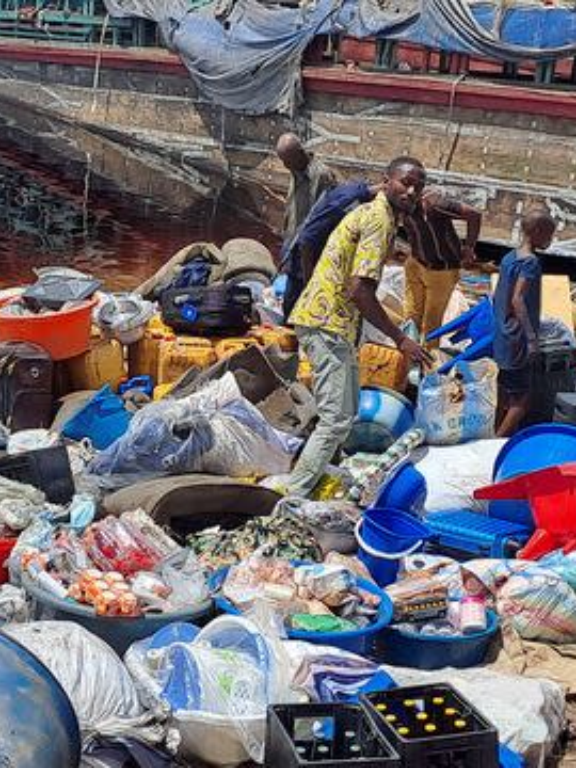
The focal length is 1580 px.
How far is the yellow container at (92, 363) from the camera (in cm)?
883.6
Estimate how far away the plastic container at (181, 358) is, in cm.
896.9
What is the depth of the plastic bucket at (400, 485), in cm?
709.4
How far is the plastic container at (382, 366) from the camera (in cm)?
870.3
